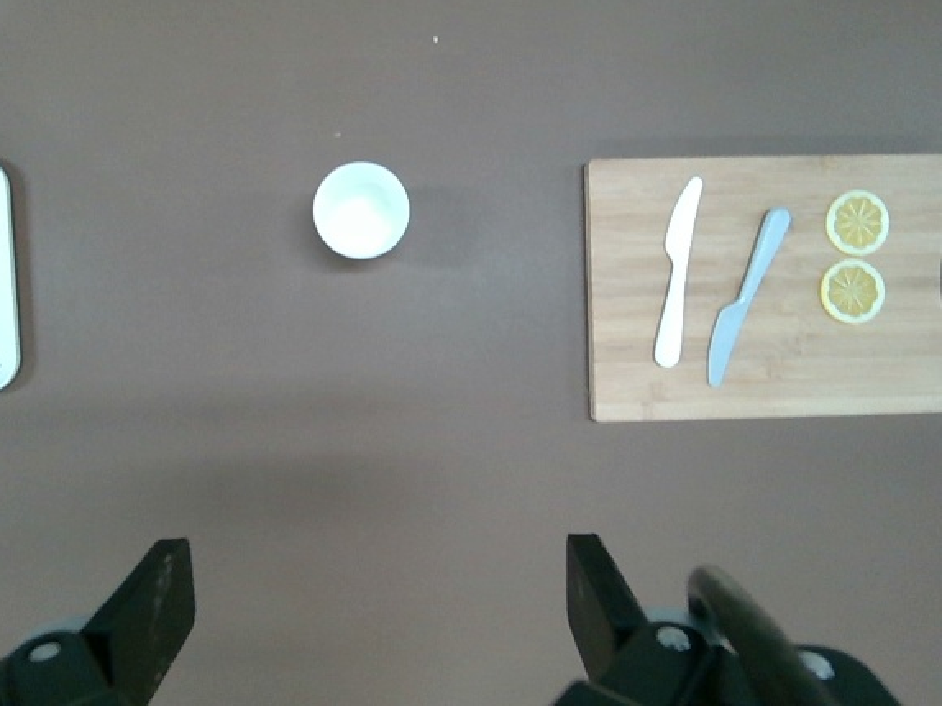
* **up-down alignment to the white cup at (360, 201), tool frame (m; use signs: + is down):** -0.112
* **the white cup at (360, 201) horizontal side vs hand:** left
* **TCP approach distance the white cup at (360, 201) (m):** 0.397
